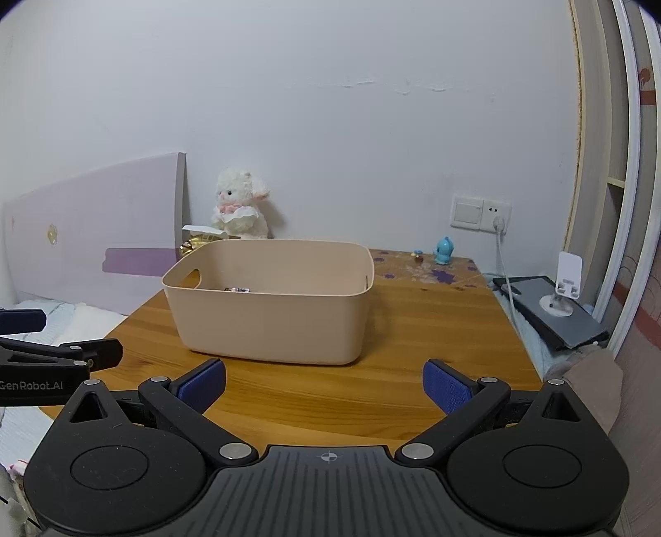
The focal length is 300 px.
viewer distance to the surface at (209,294) (inches): 14
est. distance the surface at (392,379) to the surface at (409,253) (inches): 20
nearest to cam (the surface at (291,242)|the surface at (481,203)): surface at (291,242)
Distance (the surface at (209,294), the surface at (360,372)) (inches): 9
